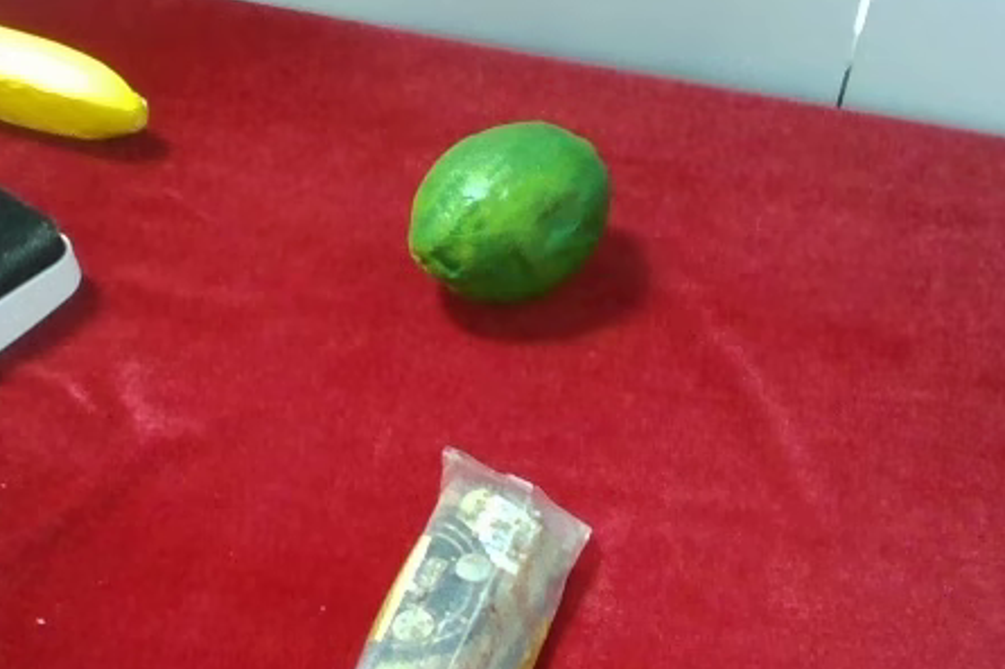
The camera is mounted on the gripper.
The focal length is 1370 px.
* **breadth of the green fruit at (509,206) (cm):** 8
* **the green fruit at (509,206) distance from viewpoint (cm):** 51
